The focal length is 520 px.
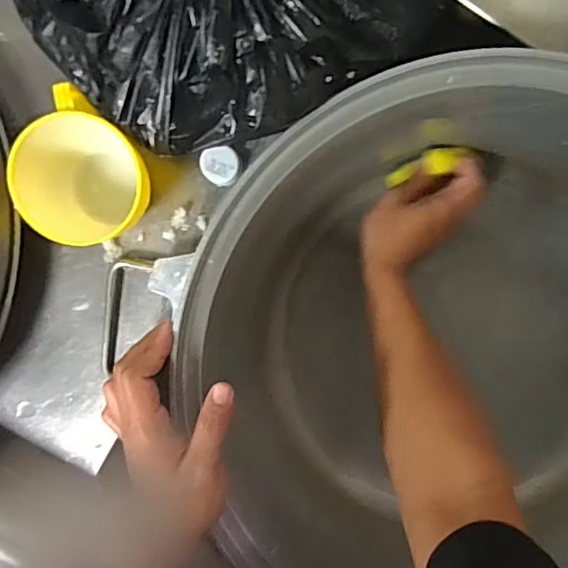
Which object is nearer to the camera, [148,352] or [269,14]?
[269,14]

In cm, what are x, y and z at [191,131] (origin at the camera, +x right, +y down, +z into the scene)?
(-5.9, -10.2, 38.4)

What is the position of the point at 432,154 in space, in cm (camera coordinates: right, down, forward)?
(15.5, -13.0, 52.3)

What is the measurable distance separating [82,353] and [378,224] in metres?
0.29

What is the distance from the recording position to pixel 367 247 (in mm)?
510

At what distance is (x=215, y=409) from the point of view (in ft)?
1.28

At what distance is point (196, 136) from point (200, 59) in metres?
0.05

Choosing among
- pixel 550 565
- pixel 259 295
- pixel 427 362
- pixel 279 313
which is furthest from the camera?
pixel 279 313

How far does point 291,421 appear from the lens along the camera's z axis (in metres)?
0.57

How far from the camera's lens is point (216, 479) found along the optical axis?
1.244ft

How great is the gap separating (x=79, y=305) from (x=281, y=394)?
0.23 meters

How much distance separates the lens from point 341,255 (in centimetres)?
61.7

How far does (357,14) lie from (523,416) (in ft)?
1.60

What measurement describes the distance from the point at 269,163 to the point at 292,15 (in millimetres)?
99

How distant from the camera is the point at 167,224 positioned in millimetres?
447

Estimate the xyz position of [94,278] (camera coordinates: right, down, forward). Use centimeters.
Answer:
(-14.7, -0.1, 45.2)

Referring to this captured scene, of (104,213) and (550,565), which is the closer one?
(550,565)

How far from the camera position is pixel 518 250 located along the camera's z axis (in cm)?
58.8

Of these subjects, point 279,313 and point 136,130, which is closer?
point 136,130

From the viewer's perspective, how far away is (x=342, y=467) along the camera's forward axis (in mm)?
586

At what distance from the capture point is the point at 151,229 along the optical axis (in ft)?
1.48

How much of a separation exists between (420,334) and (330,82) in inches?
8.72

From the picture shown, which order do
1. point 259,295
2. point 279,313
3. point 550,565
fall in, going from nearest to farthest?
point 550,565 → point 259,295 → point 279,313
